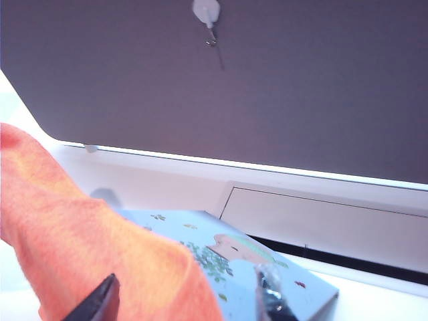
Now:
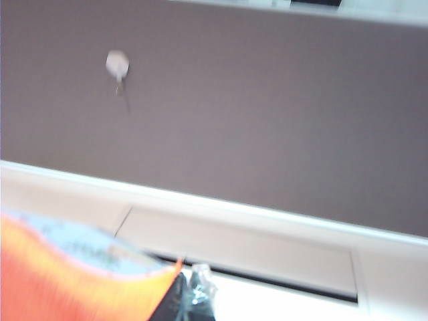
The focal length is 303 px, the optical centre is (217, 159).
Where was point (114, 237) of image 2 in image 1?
[218, 221]
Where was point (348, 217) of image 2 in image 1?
out of view
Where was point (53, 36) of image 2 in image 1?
out of view
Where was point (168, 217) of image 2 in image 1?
[277, 195]
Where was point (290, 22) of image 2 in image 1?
out of view
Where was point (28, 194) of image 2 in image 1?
[126, 177]
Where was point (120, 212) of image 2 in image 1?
[221, 191]
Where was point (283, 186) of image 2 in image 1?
out of view
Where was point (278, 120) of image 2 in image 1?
out of view
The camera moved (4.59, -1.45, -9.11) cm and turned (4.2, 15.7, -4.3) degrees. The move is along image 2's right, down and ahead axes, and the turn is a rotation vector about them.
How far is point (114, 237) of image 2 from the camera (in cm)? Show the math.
Match in image 1: (218, 221)
Lens distortion: small
Corrected for the turn = (218, 221) rotated by (-4.2, -15.7, 4.3) degrees = (126, 244)
Disparity in x = 126 - 114 = 12 px
Pixels from centre = 126 - 217 = -91 px
Depth = (focal length * move right - pixels from centre * move ahead) / disparity = (303 * 4.59 - (-91) * (-9.11)) / 12 = (1390.77 - 829.01) / 12 = 561.76 / 12 = 46.8 cm
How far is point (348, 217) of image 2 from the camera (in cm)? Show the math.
Match in image 1: out of view, so can't triangulate
Estimated depth ≈ 49.4 cm
